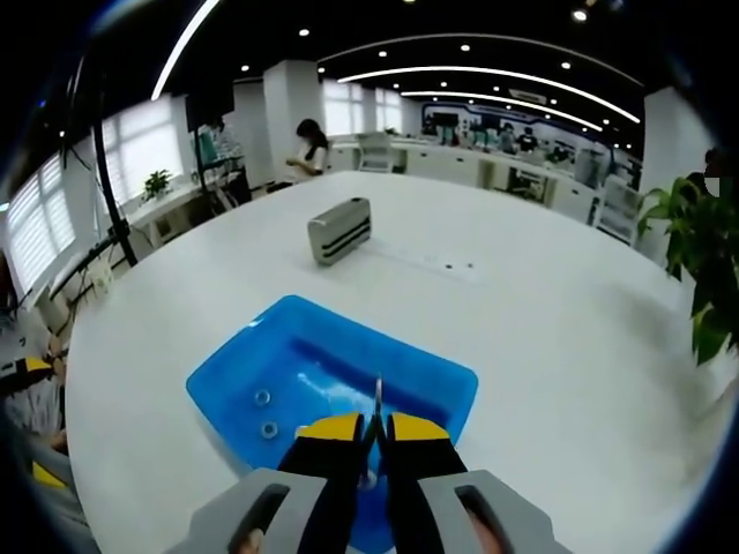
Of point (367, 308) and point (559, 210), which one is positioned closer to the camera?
point (367, 308)

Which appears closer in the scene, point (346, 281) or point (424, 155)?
point (346, 281)

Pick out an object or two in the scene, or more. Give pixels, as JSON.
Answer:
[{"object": "tweezers", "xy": [377, 398]}]

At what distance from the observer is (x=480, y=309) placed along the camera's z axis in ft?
0.849

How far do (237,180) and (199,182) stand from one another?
16.66 inches

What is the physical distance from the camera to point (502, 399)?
0.171 meters

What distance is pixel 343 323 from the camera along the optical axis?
0.180 meters

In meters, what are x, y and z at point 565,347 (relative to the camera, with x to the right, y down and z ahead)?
(0.212, 0.056, 0.203)

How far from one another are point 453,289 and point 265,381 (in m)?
0.233

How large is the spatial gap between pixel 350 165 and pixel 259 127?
8.381 feet

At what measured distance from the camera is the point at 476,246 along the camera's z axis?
1.241ft

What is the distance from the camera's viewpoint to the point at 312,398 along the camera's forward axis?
7.15 inches

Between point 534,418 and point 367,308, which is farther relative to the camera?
point 367,308

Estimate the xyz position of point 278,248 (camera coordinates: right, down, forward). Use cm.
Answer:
(-16.1, -8.3, 39.4)

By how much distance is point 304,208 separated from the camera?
0.562m

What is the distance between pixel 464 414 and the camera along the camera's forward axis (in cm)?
11.7

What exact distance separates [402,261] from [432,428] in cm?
27.7

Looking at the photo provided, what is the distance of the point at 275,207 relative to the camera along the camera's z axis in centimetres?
60.2
